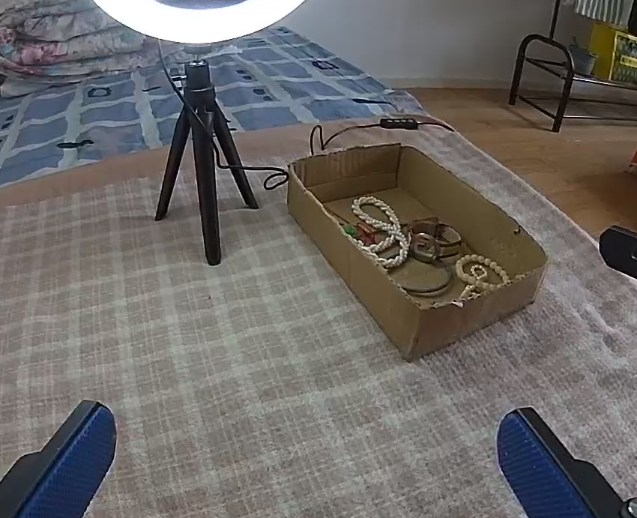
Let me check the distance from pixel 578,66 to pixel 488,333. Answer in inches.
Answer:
~77.3 in.
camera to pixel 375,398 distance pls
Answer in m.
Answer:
~0.348 m.
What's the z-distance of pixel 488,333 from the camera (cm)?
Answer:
~40.8 cm.
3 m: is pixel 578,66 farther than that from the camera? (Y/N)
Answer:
N.
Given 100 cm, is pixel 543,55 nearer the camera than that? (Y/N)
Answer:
N.
